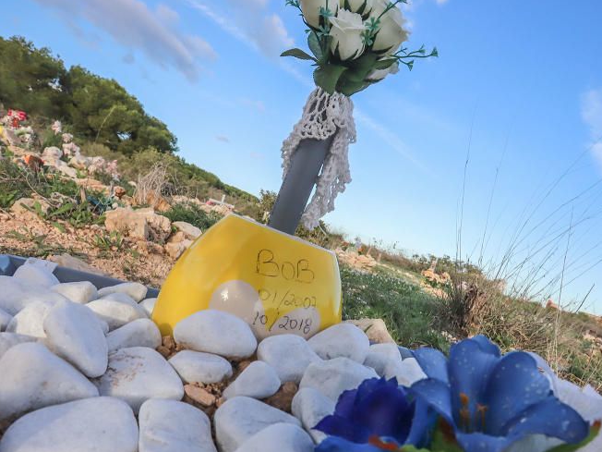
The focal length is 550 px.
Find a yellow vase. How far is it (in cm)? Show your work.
Pixel: (254, 281)
Edge pixels: (169, 275), (341, 287)
Size in the image = sqrt((341 - 169)^2 + (287 - 275)^2) = 172 px
Real size ≈ 12.9 cm
Distance = focal length * real size / size in the image = 550 * 12.9 / 172 = 41.2 cm
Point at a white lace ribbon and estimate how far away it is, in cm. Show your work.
Pixel: (336, 163)
Edge pixels: (312, 227), (327, 94)
Size in the image = sqrt((327 - 312)^2 + (227 - 94)^2) = 134 px
Real size ≈ 11.6 cm
Distance = focal length * real size / size in the image = 550 * 11.6 / 134 = 47.6 cm
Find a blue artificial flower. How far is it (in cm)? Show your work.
Pixel: (491, 400)
Edge pixels: (415, 358), (583, 437)
Size in the image = sqrt((583 - 415)^2 + (437 - 358)^2) = 186 px
Real size ≈ 7.5 cm
Distance = focal length * real size / size in the image = 550 * 7.5 / 186 = 22.2 cm
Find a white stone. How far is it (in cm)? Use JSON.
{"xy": [71, 440], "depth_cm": 25.9}
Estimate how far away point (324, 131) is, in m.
0.464
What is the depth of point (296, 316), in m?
0.423
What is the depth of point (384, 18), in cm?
42.7
